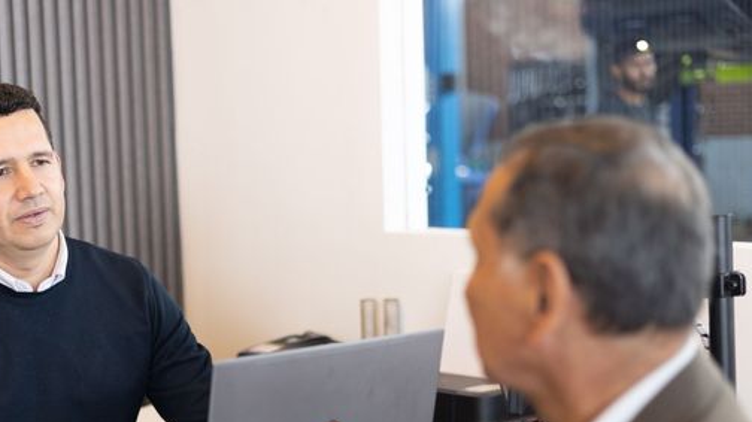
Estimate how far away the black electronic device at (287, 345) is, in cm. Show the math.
Edges: (237, 354), (335, 339)
True span ≈ 25.5 cm
Span in the image = √((335 - 237)² + (354 - 339)²) = 99 px
Focal length ≈ 1310 px
Distance = focal length × true span / span in the image = 1310 × 25.5 / 99 = 337.4 cm
